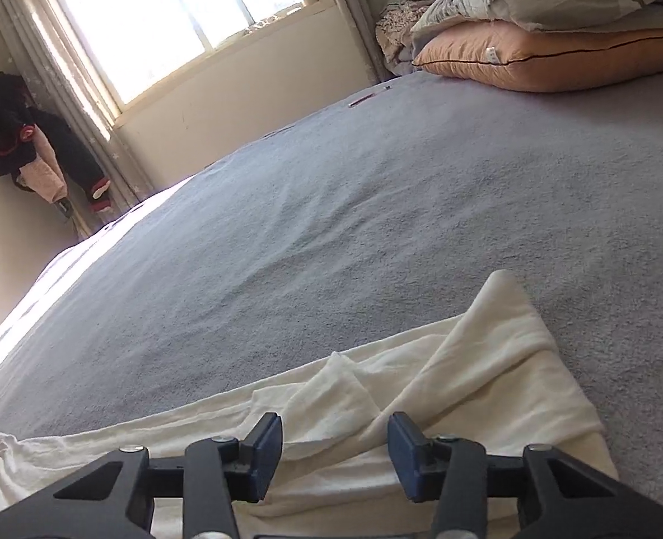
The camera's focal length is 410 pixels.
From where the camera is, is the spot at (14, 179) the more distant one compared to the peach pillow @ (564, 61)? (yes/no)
yes
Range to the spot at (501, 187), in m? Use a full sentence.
Judging by eye, the spot at (501, 187) is 0.32 meters from the camera.
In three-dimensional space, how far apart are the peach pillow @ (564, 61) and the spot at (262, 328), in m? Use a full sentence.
distance from the peach pillow @ (564, 61) to the spot at (262, 328) is roughly 0.47 meters
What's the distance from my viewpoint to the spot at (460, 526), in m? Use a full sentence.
From the viewpoint of this photo, the spot at (460, 526) is 0.06 meters away.
